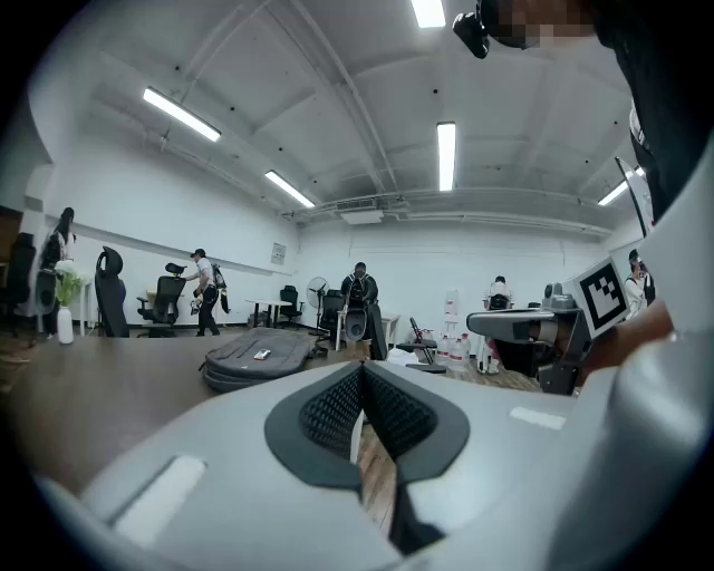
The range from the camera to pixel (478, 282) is two hundred eighty-nine centimetres.
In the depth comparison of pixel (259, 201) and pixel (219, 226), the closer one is pixel (219, 226).
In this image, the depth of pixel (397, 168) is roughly two hundred sixty-nine centimetres.
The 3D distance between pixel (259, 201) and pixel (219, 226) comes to one hundred fifteen centimetres.
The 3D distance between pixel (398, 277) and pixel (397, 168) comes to two hundred twelve centimetres.
